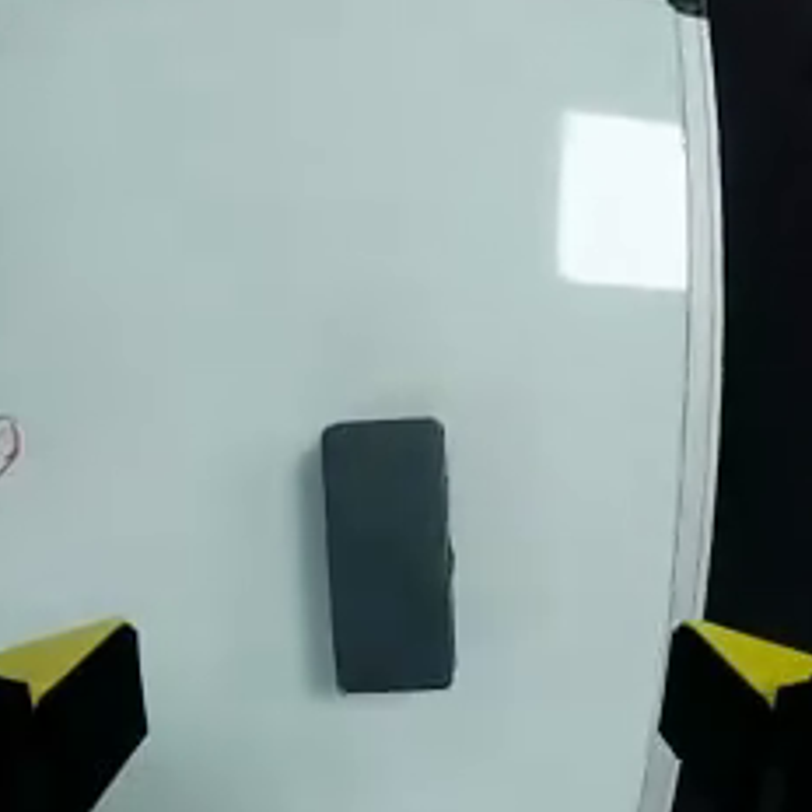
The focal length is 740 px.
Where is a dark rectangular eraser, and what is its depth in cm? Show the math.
Pixel: (390, 551)
Edges: (382, 423), (395, 692)
Apparent span = √((395 − 382)² + (692 − 423)²) = 269 px
Actual span ≈ 10.9 cm
Depth = focal length × actual span ÷ apparent span = 740 × 10.9 ÷ 269 = 30.0 cm
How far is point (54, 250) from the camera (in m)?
0.335
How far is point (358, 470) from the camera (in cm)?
29.0
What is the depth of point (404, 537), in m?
0.285
